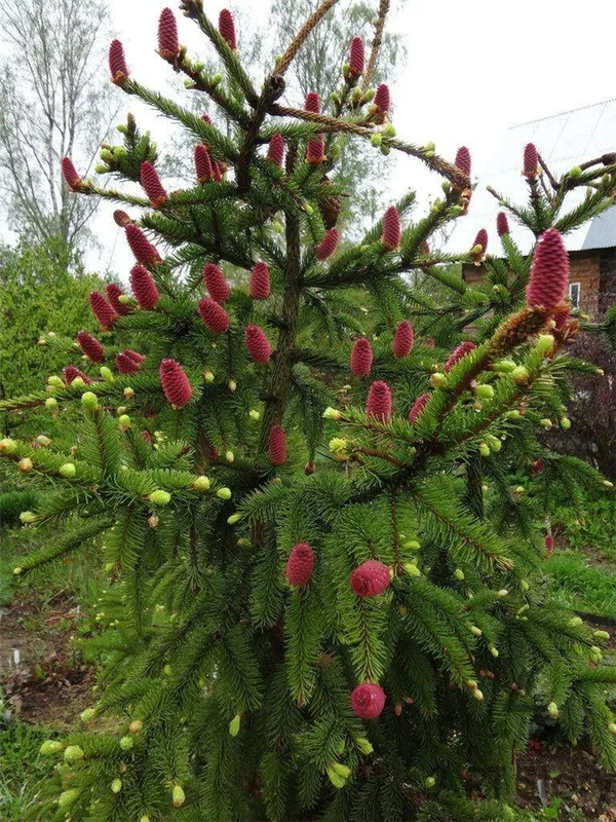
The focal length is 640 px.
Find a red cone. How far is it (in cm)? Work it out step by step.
Location: (548, 271)
Opposite edges: (544, 307), (553, 228)
Size in pixels = √((553 - 544)² + (307 - 228)²) = 80 px
True size ≈ 5.0 cm
Depth = focal length · true size / size in pixels = 640 · 5.0 / 80 = 40.0 cm
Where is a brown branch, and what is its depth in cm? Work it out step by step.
Location: (386, 142)
Opposite edges: (275, 105), (468, 177)
Size in pixels = √((468 - 275)² + (177 - 105)²) = 206 px
True size ≈ 22.7 cm
Depth = focal length · true size / size in pixels = 640 · 22.7 / 206 = 70.5 cm
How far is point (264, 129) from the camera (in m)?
0.720
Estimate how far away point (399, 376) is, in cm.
85.6
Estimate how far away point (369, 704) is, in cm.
54.4
